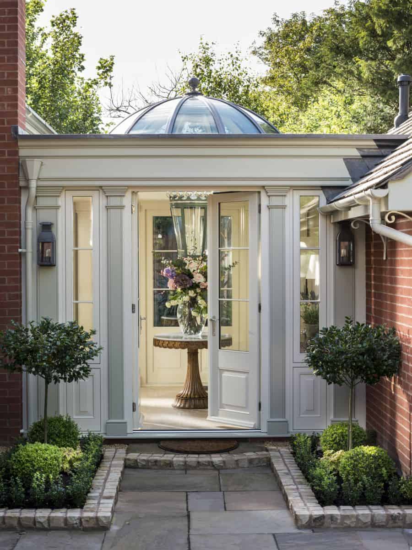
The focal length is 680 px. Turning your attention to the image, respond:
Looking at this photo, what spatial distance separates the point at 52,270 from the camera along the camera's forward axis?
21.6 feet

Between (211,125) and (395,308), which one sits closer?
(395,308)

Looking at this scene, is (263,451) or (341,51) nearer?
(263,451)

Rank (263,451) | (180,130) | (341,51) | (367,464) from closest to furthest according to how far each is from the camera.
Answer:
(367,464)
(263,451)
(180,130)
(341,51)

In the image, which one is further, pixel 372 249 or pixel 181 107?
pixel 181 107

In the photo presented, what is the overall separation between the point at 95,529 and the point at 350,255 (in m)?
3.43

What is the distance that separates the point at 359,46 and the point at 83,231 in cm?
1791

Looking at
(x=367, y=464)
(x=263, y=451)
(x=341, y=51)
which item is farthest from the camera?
(x=341, y=51)

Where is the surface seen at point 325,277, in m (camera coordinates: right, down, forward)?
(1.17, 0.02, 6.68)

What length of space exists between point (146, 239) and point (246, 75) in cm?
1678

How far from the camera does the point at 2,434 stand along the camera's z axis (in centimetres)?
659

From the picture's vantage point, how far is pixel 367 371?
5.42 meters

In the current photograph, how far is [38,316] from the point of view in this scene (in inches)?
261

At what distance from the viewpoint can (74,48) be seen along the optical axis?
896 inches

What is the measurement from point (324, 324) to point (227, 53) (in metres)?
20.3

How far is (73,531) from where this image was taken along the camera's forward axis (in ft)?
15.5

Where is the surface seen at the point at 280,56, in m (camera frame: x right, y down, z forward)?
(2.78, -8.18, 25.58)

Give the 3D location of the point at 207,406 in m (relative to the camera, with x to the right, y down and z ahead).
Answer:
(0.02, 1.58, 8.20)

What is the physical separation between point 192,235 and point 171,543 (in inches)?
177

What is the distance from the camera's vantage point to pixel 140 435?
21.8ft

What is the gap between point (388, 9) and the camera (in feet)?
68.3

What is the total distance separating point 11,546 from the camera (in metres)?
4.48

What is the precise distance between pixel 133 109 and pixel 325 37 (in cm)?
730
